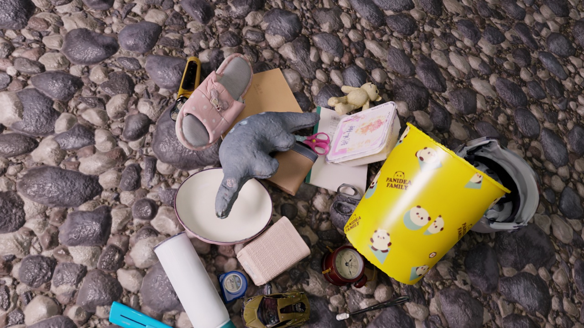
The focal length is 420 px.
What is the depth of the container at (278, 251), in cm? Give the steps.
Edge pixels: (245, 271), (299, 233)
True size across the line of sight ≈ 13.0 cm
Apparent size = √((299 - 245)² + (271 - 233)²) = 66 px
Depth = focal length · true size / apparent size = 420 · 13.0 / 66 = 82.7 cm
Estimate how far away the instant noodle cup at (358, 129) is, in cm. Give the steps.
Edge pixels: (334, 133), (398, 133)
True size across the line of sight ≈ 14.5 cm
Apparent size = 398 - 334 = 64 px
Depth = focal length · true size / apparent size = 420 · 14.5 / 64 = 95.2 cm
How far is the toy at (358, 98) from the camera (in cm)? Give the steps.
Edge pixels: (327, 103), (378, 91)
True size across the line of sight ≈ 13.1 cm
Apparent size = √((378 - 327)² + (103 - 91)²) = 52 px
Depth = focal length · true size / apparent size = 420 · 13.1 / 52 = 105.8 cm
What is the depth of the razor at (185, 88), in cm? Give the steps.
Edge pixels: (195, 56), (174, 120)
True size across the line of sight ≈ 14.7 cm
Apparent size = √((195 - 174)² + (120 - 56)²) = 67 px
Depth = focal length · true size / apparent size = 420 · 14.7 / 67 = 92.1 cm
